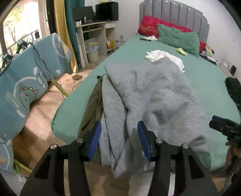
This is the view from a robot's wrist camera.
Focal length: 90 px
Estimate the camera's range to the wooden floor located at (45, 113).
82.4cm
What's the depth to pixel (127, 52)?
60.3cm
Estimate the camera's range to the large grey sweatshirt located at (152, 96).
16.7cm
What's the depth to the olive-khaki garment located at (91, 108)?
23.2cm
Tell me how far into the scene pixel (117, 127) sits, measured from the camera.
13.9cm
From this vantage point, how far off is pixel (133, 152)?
10.7cm
